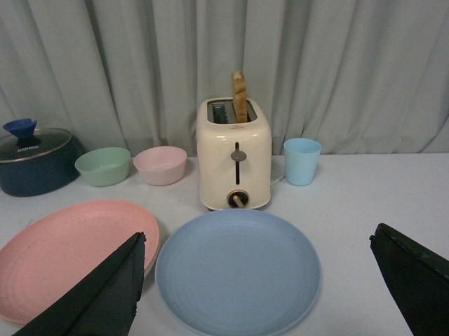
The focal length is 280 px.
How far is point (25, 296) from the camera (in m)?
0.36
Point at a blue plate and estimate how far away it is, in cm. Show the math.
Pixel: (239, 271)
Endpoints: (155, 272), (320, 272)
Size in pixels = 320 - 155 = 165 px
Real size ≈ 22.0 cm
Distance = focal length * real size / size in pixels = 280 * 22.0 / 165 = 37.3 cm
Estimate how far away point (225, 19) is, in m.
0.53
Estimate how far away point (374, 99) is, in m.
0.61
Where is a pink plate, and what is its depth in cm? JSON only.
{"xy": [58, 250], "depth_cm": 43.7}
